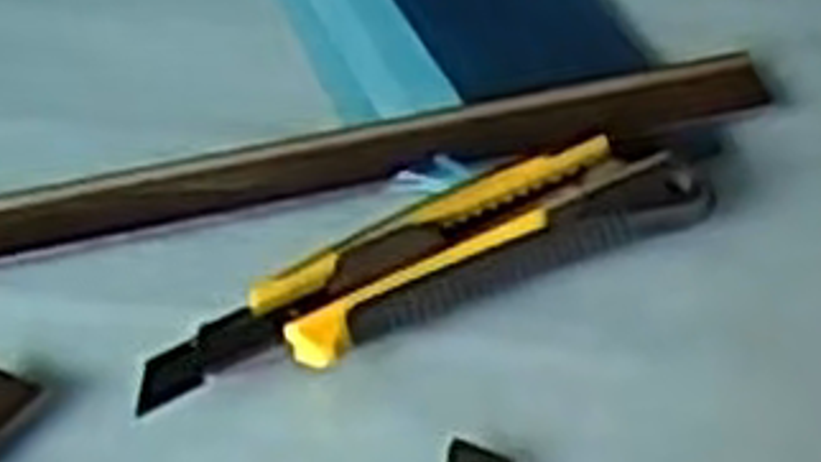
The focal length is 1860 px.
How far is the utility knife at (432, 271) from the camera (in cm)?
54.4
